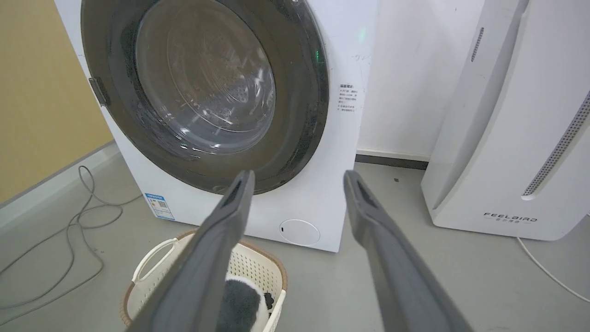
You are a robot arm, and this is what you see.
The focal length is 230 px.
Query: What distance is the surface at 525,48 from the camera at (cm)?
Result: 40.5 cm
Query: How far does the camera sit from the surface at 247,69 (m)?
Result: 0.442 m
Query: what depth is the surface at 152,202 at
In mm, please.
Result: 705 mm
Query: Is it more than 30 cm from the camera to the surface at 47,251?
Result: yep
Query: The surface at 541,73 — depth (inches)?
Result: 16.4 in
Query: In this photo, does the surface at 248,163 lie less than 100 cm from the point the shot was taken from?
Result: yep
